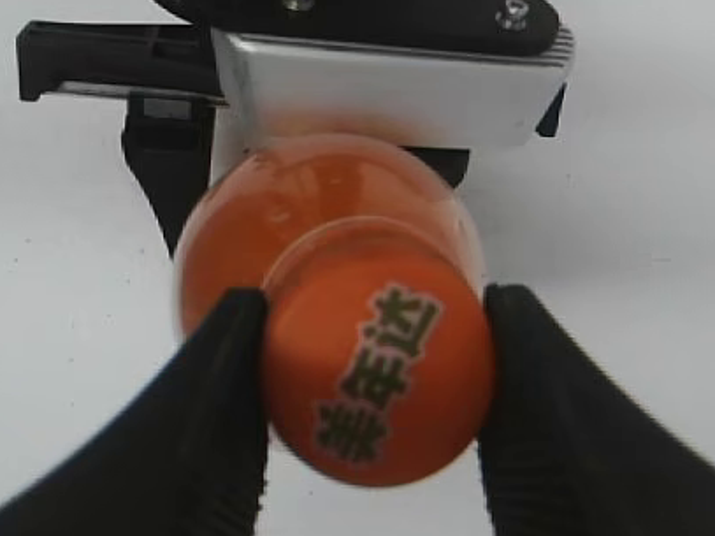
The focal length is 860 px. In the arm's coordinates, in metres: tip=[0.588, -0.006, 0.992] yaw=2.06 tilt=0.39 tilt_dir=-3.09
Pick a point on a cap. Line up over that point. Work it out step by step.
Cap: at (378, 380)
Spot straight below the gripper: (379, 351)
Offset right in the picture ≈ -0.004 m
Offset up in the picture ≈ 0.002 m
Picture right, in the arm's axes = (cos(yaw), sin(yaw)) = (cos(2.06), sin(2.06)) = (-0.470, 0.883)
Picture up, in the arm's axes = (-sin(yaw), cos(yaw)) = (-0.883, -0.470)
Move = offset right * picture right + offset up * picture up = -0.004 * (-0.470, 0.883) + 0.002 * (-0.883, -0.470) = (0.000, -0.004) m
New position = tip + move = (0.588, -0.006) + (0.000, -0.004) = (0.588, -0.010) m
Distance to move = sqrt(0.000^2 + (-0.004)^2) = 0.004 m
Already lined up (within 0.02 m)? 0.004 < 0.02, so yes
